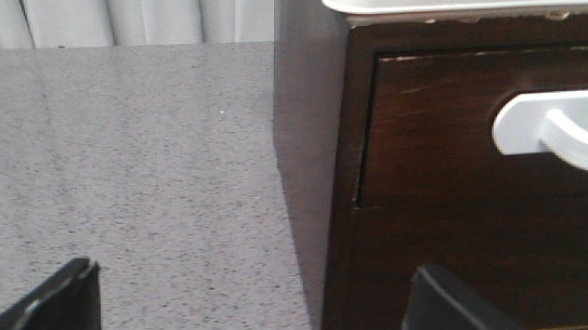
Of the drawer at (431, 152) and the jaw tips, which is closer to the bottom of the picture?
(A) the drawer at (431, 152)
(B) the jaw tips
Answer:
B
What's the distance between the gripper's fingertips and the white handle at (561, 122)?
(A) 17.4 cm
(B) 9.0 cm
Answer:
A
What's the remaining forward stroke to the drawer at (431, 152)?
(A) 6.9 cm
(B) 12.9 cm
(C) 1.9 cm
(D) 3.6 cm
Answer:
B
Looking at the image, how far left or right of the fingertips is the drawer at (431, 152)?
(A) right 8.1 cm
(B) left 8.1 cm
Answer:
A
